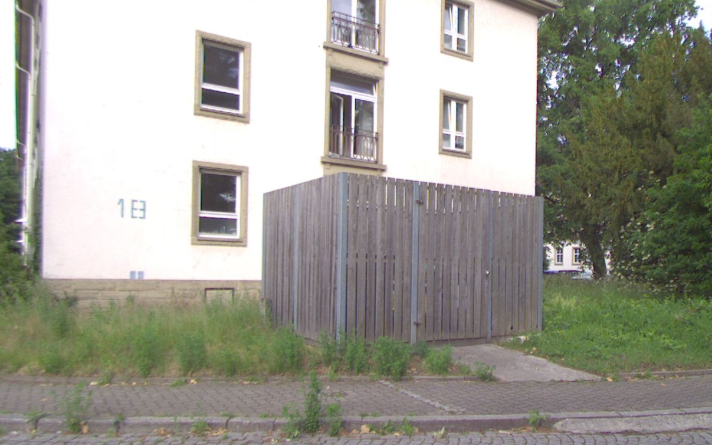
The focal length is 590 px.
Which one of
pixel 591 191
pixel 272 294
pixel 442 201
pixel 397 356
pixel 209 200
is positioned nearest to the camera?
pixel 397 356

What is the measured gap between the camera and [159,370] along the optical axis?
25.3ft

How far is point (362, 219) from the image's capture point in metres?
8.59

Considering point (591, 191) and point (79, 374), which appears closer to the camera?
point (79, 374)

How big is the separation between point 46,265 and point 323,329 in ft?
31.3

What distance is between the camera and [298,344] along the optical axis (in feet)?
28.3

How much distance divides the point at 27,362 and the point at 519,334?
728 cm

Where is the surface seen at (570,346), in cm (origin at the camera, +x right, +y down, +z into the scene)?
(328, 181, 855)

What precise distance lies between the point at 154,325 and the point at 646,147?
2046 cm

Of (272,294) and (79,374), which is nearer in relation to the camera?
(79,374)

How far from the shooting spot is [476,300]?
31.2 feet

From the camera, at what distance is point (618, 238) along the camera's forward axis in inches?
861

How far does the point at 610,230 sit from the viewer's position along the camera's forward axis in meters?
22.0

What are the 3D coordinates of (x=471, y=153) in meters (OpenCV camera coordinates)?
(4.31, -2.49, 21.71)

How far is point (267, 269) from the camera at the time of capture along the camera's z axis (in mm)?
11038

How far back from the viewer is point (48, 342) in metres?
9.12

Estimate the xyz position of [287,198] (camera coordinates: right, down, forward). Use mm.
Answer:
(-1141, -385, 10287)

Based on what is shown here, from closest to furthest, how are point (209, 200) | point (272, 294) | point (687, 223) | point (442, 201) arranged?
point (442, 201), point (272, 294), point (687, 223), point (209, 200)

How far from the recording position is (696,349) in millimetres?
8117

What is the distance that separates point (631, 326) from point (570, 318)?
1.13m

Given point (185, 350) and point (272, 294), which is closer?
point (185, 350)

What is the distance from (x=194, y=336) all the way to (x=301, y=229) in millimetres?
2602

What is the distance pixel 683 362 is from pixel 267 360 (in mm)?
5802
